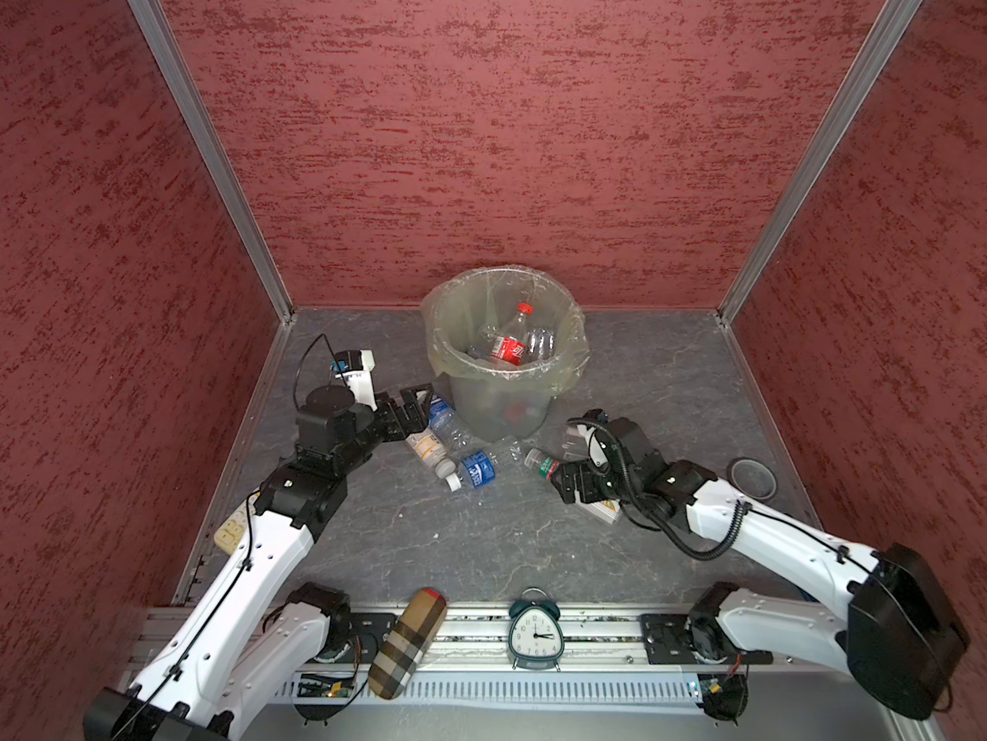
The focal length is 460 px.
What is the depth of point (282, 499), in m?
0.528
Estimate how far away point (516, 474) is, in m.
0.948
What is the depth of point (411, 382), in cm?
109.4
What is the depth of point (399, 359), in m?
1.141
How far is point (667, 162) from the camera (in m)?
0.942
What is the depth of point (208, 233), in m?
0.947
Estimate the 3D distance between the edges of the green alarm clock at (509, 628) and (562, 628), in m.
0.084
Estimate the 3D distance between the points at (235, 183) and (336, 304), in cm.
38.0
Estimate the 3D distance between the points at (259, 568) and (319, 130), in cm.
78.7
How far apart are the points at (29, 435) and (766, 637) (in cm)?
95.3
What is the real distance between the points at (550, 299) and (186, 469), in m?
0.769
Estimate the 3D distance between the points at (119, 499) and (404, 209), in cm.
74.0
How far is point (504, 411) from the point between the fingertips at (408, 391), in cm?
25.2
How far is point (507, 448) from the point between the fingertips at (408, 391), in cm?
26.4
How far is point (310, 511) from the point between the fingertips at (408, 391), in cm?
28.1
